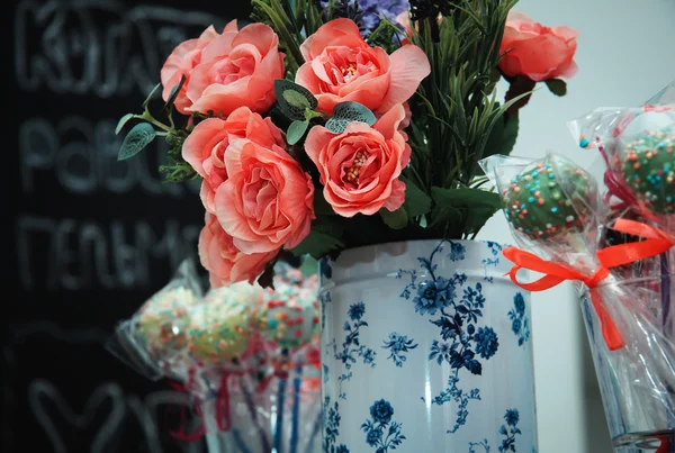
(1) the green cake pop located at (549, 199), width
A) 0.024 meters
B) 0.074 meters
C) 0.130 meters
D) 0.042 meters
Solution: D)
